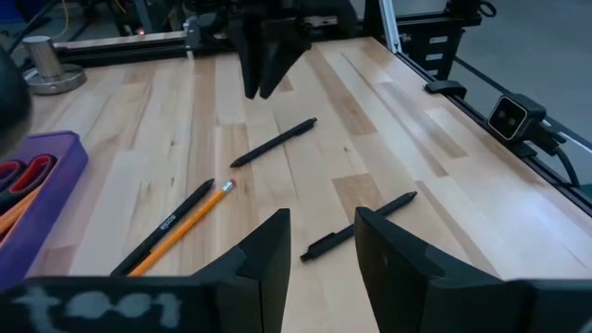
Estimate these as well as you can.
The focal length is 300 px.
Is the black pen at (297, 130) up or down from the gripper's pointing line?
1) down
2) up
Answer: 1
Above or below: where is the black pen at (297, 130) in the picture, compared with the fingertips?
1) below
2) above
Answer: 2
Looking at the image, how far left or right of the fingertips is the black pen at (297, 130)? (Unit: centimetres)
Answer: 1.2 cm to the left
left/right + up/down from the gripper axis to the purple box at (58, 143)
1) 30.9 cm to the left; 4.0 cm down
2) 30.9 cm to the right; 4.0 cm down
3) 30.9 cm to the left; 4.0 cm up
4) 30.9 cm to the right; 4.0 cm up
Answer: 1
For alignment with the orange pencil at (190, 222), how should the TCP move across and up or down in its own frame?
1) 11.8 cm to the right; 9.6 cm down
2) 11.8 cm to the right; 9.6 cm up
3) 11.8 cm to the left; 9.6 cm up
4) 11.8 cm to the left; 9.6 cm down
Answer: 4
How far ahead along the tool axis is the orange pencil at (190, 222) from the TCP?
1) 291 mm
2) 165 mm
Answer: 2
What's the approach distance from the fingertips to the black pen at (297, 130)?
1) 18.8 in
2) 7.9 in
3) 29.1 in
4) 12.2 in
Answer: 4
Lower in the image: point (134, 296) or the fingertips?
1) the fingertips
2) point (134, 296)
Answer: 2
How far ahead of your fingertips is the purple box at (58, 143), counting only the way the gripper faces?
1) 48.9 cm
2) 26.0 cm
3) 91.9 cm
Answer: 2
